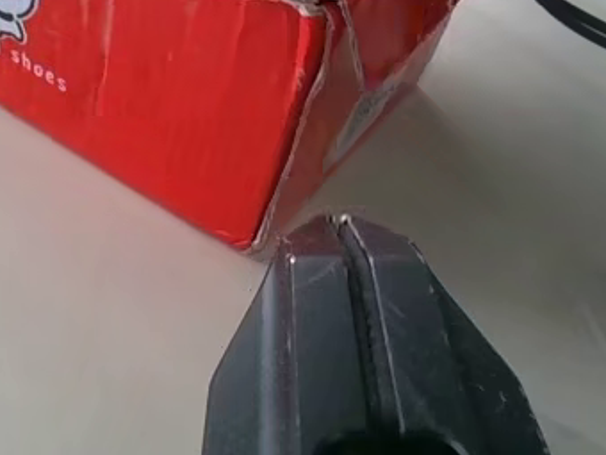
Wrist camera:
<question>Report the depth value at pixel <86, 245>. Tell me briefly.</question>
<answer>18.0 cm, roughly.</answer>
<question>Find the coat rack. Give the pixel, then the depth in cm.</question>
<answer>I can't find the coat rack in this picture.</answer>
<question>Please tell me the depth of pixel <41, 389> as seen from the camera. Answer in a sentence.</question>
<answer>It's about 15.1 cm away.</answer>
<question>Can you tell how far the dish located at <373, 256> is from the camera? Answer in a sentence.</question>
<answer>This photo doesn't show any dish.</answer>
